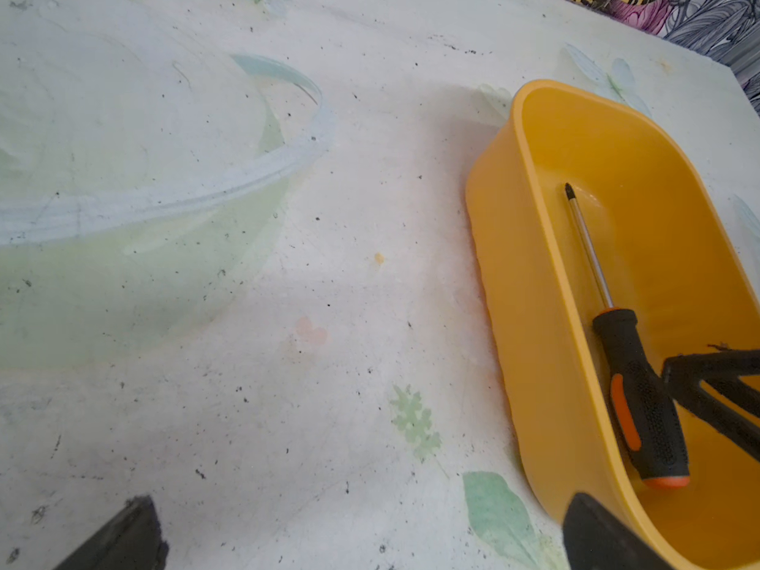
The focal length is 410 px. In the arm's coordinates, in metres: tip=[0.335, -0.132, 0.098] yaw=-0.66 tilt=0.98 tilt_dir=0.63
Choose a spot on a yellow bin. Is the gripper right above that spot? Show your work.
Yellow bin: at (683, 306)
Spot straight below the gripper: (280, 519)
Gap right in the picture ≈ 0.261 m
Gap up in the picture ≈ 0.117 m
Picture right, in the arm's axes = (cos(yaw), sin(yaw)) = (cos(-0.66), sin(-0.66)) = (0.790, -0.613)
Picture up, in the arm's axes = (-sin(yaw), cos(yaw)) = (0.613, 0.790)
Move = gap right × picture right + gap up × picture up = 0.261 × (0.790, -0.613) + 0.117 × (0.613, 0.790) = (0.278, -0.068) m
Goal = tip + move = (0.335, -0.132) + (0.278, -0.068) = (0.613, -0.200) m
Length of the move = √(0.278² + (-0.068)²) = 0.286 m
Lined up (within 0.02 m)? 0.286 ≥ 0.02, so no
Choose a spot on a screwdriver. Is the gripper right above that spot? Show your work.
Screwdriver: at (646, 420)
Spot straight below the gripper: (280, 519)
Gap right in the picture ≈ 0.208 m
Gap up in the picture ≈ 0.044 m
Picture right, in the arm's axes = (cos(yaw), sin(yaw)) = (cos(-0.66), sin(-0.66)) = (0.790, -0.613)
Picture up, in the arm's axes = (-sin(yaw), cos(yaw)) = (0.613, 0.790)
Move = gap right × picture right + gap up × picture up = 0.208 × (0.790, -0.613) + 0.044 × (0.613, 0.790) = (0.191, -0.093) m
Goal = tip + move = (0.335, -0.132) + (0.191, -0.093) = (0.526, -0.225) m
Length of the move = √(0.191² + (-0.093)²) = 0.212 m
Lined up (within 0.02 m)? 0.212 ≥ 0.02, so no
